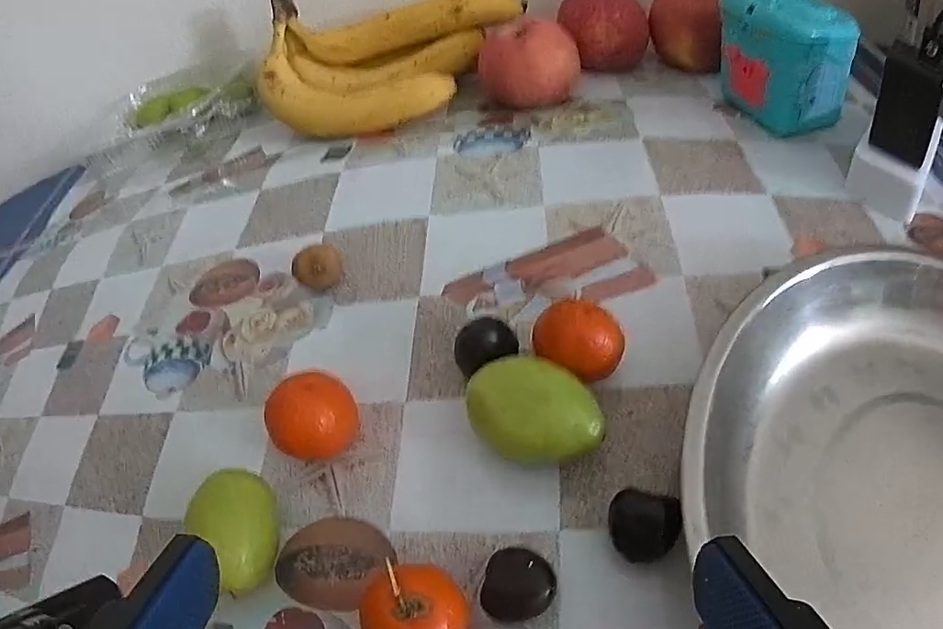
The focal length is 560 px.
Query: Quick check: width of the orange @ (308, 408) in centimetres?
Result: 4.0
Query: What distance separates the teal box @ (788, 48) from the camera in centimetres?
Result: 24.9
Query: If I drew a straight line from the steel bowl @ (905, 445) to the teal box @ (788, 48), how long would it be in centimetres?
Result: 23.7
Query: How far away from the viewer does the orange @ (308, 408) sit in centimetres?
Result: 22.1
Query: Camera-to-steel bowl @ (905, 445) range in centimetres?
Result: 18.1
